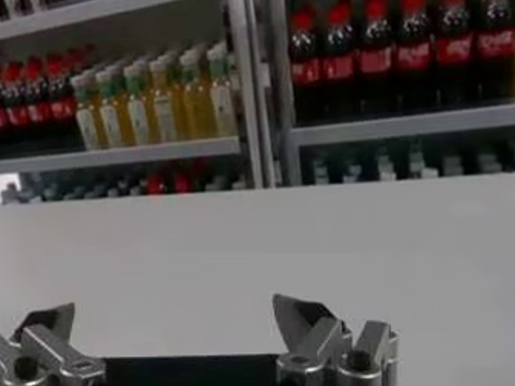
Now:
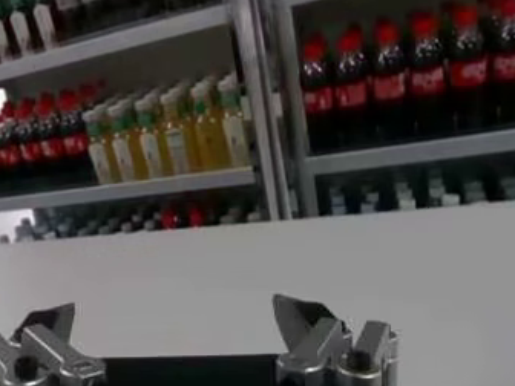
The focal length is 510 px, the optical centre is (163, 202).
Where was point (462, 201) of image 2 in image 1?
[440, 175]
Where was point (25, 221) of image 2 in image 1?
[10, 185]
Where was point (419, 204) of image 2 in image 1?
[399, 177]
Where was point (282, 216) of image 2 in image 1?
[266, 185]
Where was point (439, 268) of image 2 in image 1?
[413, 236]
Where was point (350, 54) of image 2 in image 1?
[338, 26]
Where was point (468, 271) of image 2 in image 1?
[439, 239]
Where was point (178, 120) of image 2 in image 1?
[166, 87]
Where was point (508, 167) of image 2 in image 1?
[486, 143]
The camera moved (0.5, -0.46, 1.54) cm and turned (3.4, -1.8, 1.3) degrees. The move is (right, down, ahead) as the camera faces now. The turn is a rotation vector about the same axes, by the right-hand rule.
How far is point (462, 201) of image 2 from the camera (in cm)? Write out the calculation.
Same point in image 1: (440, 175)
Lens distortion: small
Corrected for the turn = (440, 175) rotated by (-3.4, 1.8, -1.3) degrees = (460, 199)
Shift in x = 460 - 462 = -2 px, too small to triangulate
Depth ≈ 112.0 cm
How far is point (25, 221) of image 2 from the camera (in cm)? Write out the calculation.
Same point in image 1: (10, 185)
Lens distortion: small
Corrected for the turn = (10, 185) rotated by (-3.4, 1.8, -1.3) degrees = (27, 219)
Shift in x = 27 - 25 = 2 px, too small to triangulate
Depth ≈ 166.1 cm
